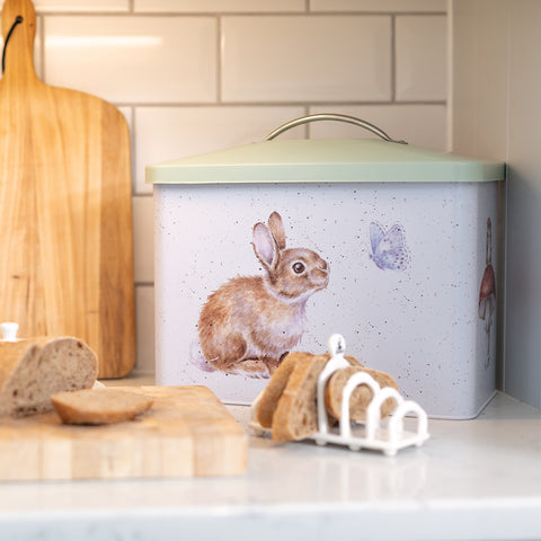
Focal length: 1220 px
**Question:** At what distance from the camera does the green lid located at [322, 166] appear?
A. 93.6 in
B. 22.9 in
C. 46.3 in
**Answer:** C

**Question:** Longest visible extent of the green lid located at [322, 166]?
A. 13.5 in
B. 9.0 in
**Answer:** A

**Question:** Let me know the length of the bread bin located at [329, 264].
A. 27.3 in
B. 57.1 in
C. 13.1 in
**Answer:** C

